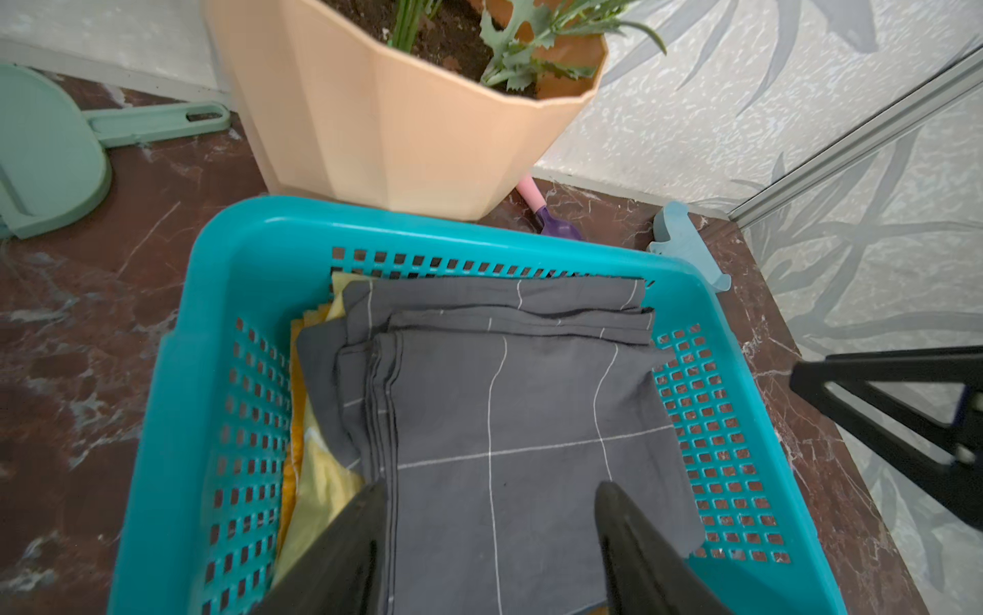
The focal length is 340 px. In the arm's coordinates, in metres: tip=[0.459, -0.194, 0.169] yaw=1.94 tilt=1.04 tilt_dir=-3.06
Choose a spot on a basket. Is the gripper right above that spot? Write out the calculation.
Basket: at (425, 229)
Where the gripper would land: (402, 502)
Offset right in the picture ≈ -0.014 m, ignoring height (the point only appears right of the landing spot because of the viewpoint)
Offset up in the picture ≈ 0.121 m
Picture right, in the arm's axes = (cos(yaw), sin(yaw)) = (cos(1.94), sin(1.94)) = (-0.361, 0.933)
Picture up, in the arm's axes = (-sin(yaw), cos(yaw)) = (-0.933, -0.361)
Move = offset right × picture right + offset up × picture up = -0.014 × (-0.361, 0.933) + 0.121 × (-0.933, -0.361) = (-0.108, -0.057) m
Target = tip + move = (0.459, -0.194) + (-0.108, -0.057) = (0.351, -0.251) m
Length of the move = √((-0.108)² + (-0.057)²) = 0.122 m
Lined up (within 0.02 m)? 0.122 ≥ 0.02, so no
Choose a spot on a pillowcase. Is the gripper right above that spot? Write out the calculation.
Pillowcase: at (506, 426)
Where the gripper would land: (402, 502)
Offset right in the picture ≈ 0.062 m
Offset up in the picture ≈ 0.040 m
Picture right, in the arm's axes = (cos(yaw), sin(yaw)) = (cos(1.94), sin(1.94)) = (-0.361, 0.933)
Picture up, in the arm's axes = (-sin(yaw), cos(yaw)) = (-0.933, -0.361)
Move = offset right × picture right + offset up × picture up = 0.062 × (-0.361, 0.933) + 0.040 × (-0.933, -0.361) = (-0.060, 0.043) m
Target = tip + move = (0.459, -0.194) + (-0.060, 0.043) = (0.399, -0.151) m
Length of the move = √((-0.060)² + 0.043²) = 0.074 m
Lined up (within 0.02 m)? 0.074 ≥ 0.02, so no
